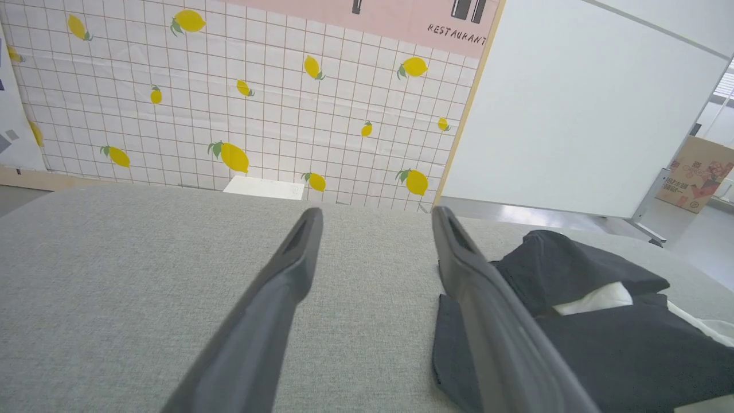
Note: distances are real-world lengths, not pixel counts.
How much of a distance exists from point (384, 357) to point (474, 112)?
1.048 meters

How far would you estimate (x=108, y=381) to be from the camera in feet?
0.542

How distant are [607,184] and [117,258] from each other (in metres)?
1.749

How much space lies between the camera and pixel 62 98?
2.493ft

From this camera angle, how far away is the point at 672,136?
48.14 inches

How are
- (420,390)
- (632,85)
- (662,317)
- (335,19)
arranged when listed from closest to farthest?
(420,390) → (662,317) → (335,19) → (632,85)

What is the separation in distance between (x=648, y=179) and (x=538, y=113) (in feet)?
2.557

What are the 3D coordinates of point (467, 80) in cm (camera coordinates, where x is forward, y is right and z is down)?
(84.2, 31.0, -34.4)

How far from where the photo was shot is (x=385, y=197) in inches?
39.52

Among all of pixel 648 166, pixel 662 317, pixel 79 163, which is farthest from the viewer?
pixel 648 166

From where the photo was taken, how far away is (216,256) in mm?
279

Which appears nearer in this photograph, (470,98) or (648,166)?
(470,98)

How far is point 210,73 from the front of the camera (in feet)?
2.547

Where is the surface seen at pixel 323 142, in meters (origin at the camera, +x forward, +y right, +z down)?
(0.895, -0.127, -0.167)

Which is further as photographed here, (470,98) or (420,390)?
(470,98)

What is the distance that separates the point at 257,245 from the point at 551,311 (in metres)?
0.315

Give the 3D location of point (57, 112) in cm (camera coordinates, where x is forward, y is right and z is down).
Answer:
(77.5, -87.9, -23.7)

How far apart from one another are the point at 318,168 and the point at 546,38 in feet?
3.041

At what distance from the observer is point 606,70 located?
1.053 metres

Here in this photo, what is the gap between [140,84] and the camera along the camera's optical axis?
30.29 inches

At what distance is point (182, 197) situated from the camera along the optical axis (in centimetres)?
37.9

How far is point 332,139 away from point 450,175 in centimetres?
56.0

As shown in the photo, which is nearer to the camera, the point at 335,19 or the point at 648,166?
the point at 335,19
